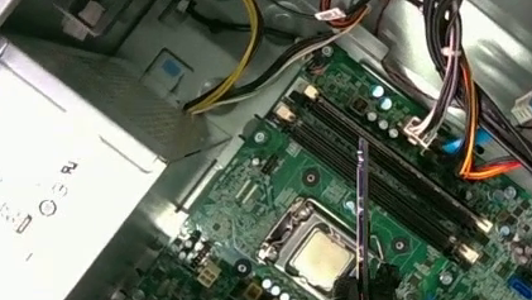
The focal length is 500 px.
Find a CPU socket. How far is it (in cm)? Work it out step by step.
Location: (308, 244)
Opposite edges: (277, 223), (349, 272)
Size in pixels = √((349 - 277)² + (272 - 223)²) = 87 px
Physical size ≈ 5.7 cm
Depth = focal length · physical size / size in pixels = 500 · 5.7 / 87 = 32.8 cm
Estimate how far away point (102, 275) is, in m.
0.238
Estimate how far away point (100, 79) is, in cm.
23.8
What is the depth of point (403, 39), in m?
0.356
